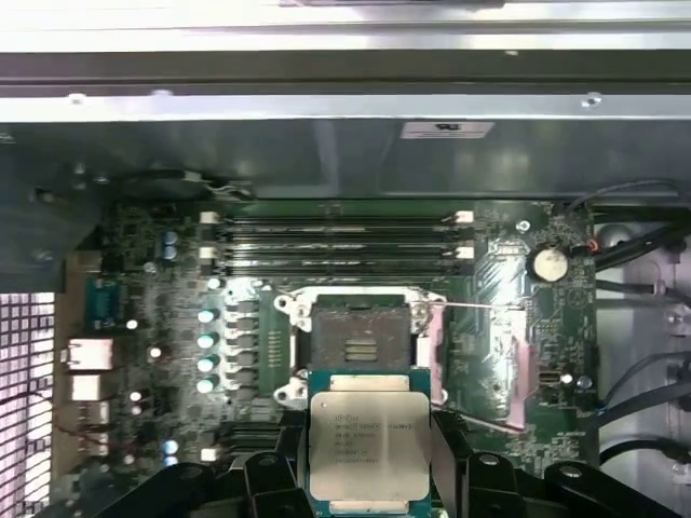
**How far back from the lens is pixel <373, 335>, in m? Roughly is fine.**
0.26

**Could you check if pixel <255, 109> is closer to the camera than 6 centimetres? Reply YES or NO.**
NO

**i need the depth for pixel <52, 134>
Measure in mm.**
135

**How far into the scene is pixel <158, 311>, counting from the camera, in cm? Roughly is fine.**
26

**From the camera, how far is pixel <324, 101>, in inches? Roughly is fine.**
4

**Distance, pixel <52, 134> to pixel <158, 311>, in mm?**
148

